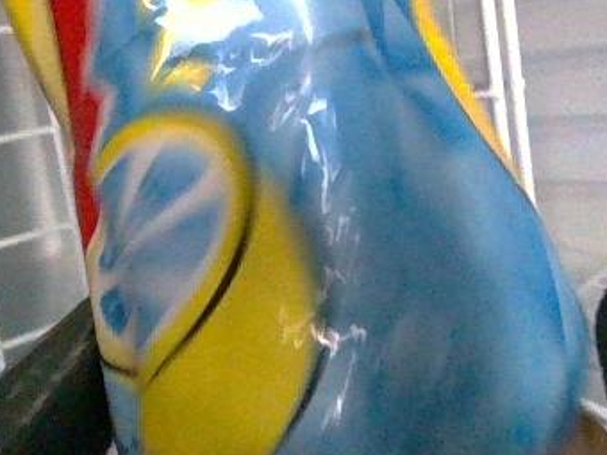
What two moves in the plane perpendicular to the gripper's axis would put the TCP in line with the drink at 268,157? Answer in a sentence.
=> Translate 1.1 cm to the left and 3.4 cm up.
